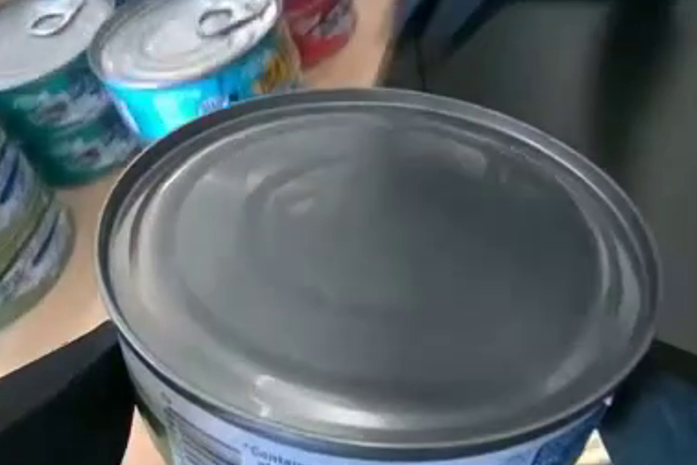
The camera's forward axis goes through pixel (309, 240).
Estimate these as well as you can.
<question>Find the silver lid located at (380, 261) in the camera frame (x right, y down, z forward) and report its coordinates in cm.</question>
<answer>1.0, 0.3, 8.8</answer>
